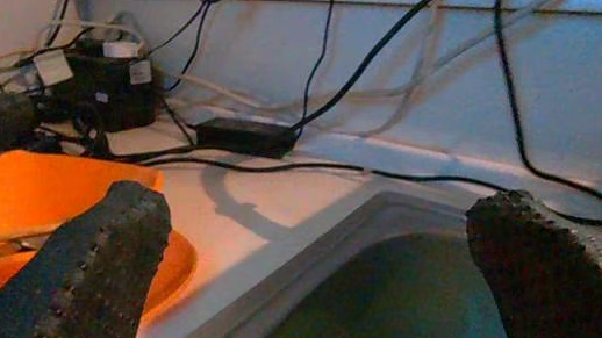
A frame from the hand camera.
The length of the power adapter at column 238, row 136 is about 0.137 meters.
